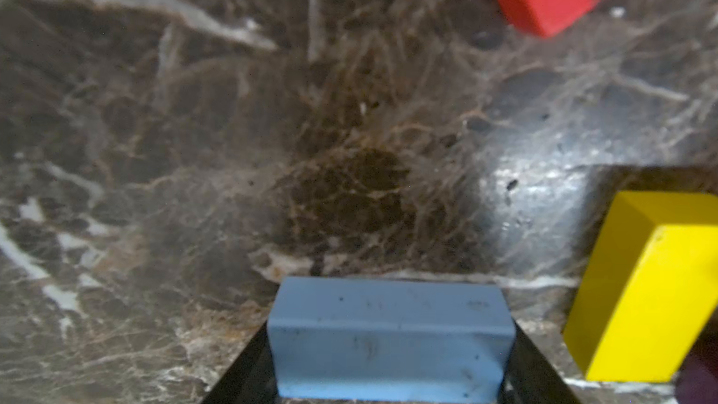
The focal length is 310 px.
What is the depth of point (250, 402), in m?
0.071
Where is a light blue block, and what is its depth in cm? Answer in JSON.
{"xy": [364, 338], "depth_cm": 7.6}
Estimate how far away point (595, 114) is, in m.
0.068
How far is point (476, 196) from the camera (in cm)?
7.7
